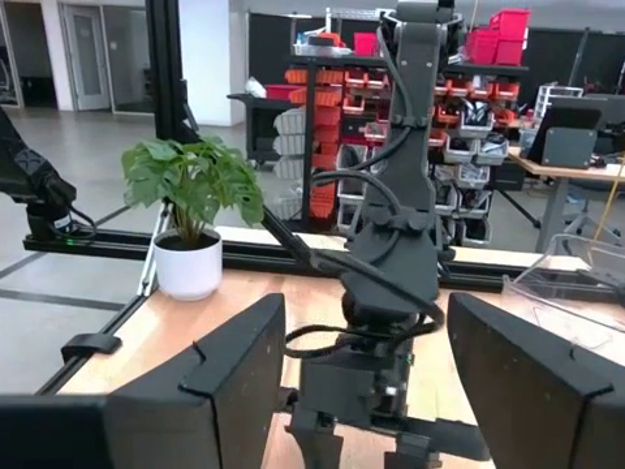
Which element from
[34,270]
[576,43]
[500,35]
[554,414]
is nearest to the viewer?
[554,414]

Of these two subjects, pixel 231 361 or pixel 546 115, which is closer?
pixel 231 361

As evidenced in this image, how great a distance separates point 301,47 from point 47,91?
454.2cm

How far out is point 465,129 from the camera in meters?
2.139

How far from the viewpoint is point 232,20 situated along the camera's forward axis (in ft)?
15.734

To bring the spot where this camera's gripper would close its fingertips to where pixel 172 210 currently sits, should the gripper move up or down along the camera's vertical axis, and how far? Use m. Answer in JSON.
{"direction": "up", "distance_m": 0.055}

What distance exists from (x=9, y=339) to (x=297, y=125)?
2.003 meters

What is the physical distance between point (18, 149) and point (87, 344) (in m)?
0.362

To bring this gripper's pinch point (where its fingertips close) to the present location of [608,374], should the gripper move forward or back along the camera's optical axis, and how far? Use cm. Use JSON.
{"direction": "back", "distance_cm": 4.6}

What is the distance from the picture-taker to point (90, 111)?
5.780 meters

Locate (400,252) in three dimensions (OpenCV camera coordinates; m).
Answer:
(0.061, 0.012, 0.290)

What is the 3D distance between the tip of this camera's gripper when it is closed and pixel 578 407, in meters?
0.056

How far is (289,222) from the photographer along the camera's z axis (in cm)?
315.0

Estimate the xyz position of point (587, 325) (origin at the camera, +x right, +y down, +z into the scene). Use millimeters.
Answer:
(294, 97, 437)

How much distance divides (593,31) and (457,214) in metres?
3.570

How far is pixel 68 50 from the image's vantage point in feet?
17.346

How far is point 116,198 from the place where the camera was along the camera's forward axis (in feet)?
10.712

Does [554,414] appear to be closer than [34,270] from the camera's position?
Yes

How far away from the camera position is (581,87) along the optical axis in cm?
438.8

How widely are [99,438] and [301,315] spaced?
1.874 ft

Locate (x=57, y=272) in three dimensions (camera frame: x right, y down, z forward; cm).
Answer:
(-152.7, 23.2, 256.5)

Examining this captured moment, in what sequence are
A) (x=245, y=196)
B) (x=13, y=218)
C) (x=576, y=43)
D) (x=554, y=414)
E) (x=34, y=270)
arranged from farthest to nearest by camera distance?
(x=576, y=43) > (x=13, y=218) > (x=34, y=270) > (x=245, y=196) > (x=554, y=414)

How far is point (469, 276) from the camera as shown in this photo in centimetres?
69.6

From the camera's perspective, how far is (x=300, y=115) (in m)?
2.854

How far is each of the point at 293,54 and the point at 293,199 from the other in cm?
101.0

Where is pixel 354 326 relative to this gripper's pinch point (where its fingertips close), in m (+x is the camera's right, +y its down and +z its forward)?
(0.018, 0.049, 0.203)
